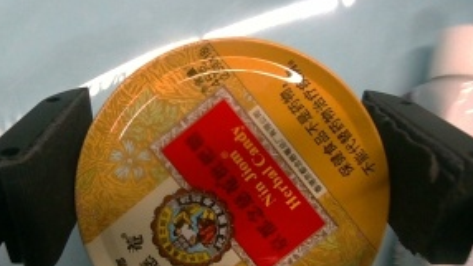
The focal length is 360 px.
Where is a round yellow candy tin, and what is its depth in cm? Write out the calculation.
Location: (232, 184)
Edge pixels: (76, 190), (387, 190)
Span in the image = 387 - 76 = 311 px
Actual span ≈ 6.4 cm
Distance = focal length · actual span / span in the image = 360 · 6.4 / 311 = 7.4 cm
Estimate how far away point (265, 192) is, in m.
0.07
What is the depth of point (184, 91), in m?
0.07
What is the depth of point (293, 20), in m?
0.12
